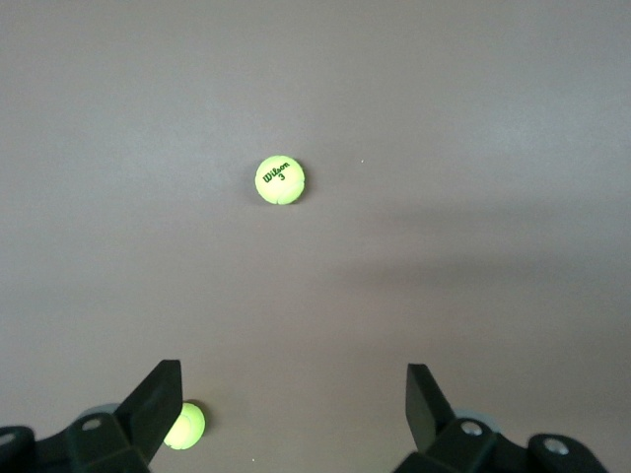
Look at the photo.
Point <59, 232> sits 23.2 inches from the camera.
The image puts point <368, 20> at a depth of 21.1 inches.
By my estimate, point <407, 54> is 21.4 inches from the camera.
The distance from the camera to point <370, 250> comes out to 23.2 inches.
The camera is separated from point <372, 268> by 23.3 inches.
